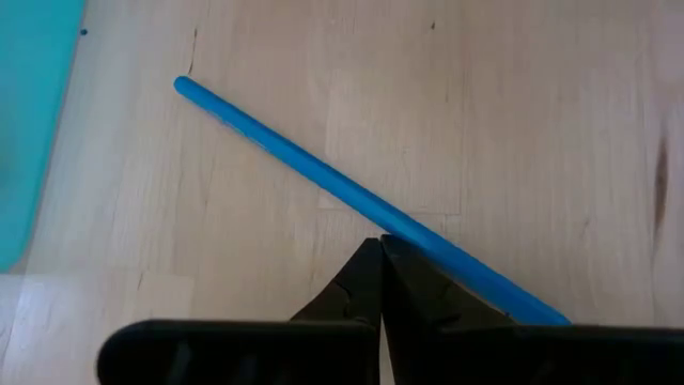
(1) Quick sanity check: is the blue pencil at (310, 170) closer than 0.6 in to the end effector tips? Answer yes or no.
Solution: no
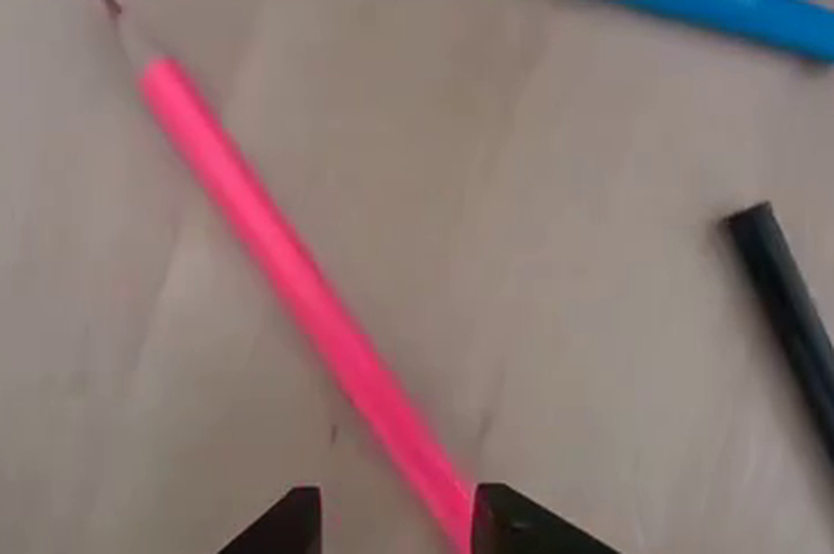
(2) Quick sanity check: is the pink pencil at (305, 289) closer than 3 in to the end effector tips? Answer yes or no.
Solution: yes
